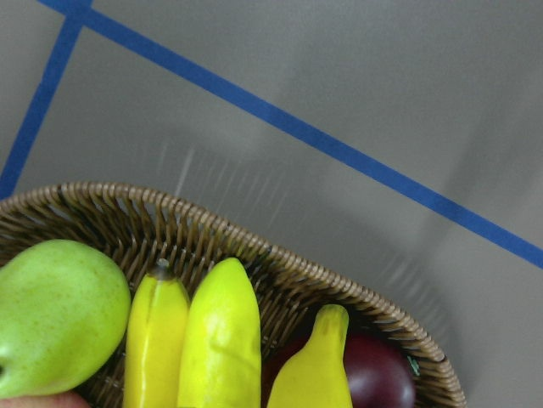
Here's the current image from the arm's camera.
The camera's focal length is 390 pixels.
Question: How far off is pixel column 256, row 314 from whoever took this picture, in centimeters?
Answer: Around 18.4 cm.

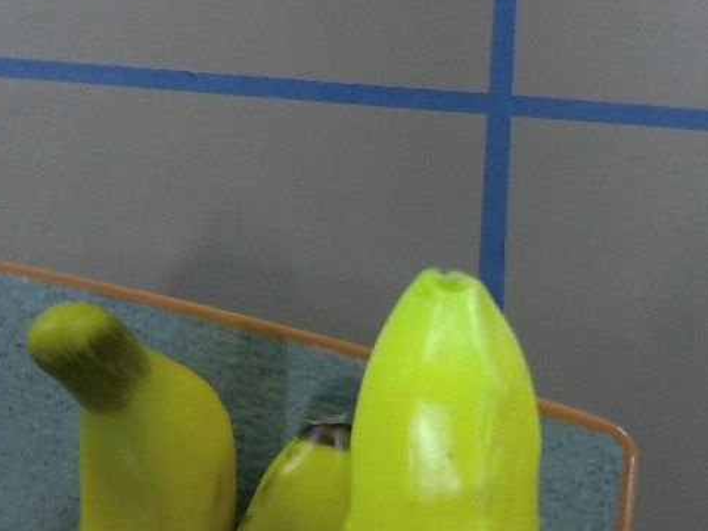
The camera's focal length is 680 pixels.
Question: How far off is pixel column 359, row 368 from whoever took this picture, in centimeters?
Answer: Around 19.6 cm.

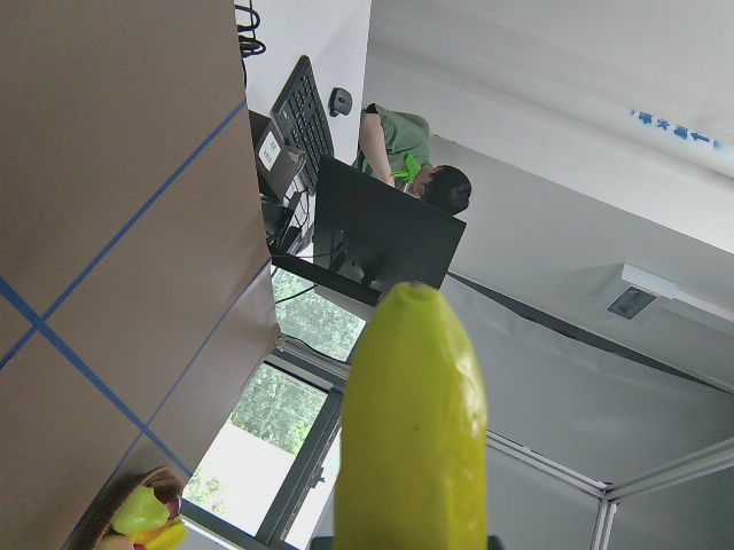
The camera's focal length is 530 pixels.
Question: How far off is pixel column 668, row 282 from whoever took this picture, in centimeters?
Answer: Around 245.9 cm.

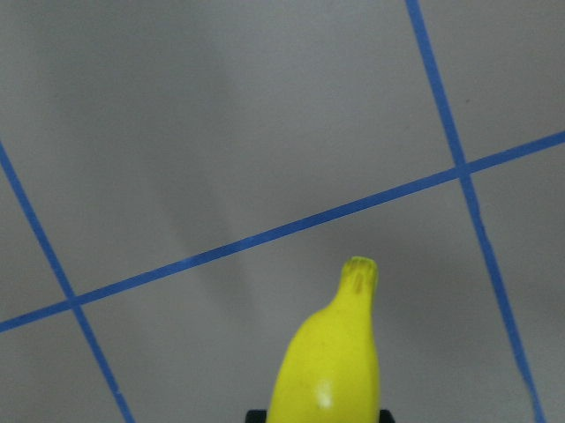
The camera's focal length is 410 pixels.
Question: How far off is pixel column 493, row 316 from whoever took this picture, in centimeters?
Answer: Around 38.1 cm.

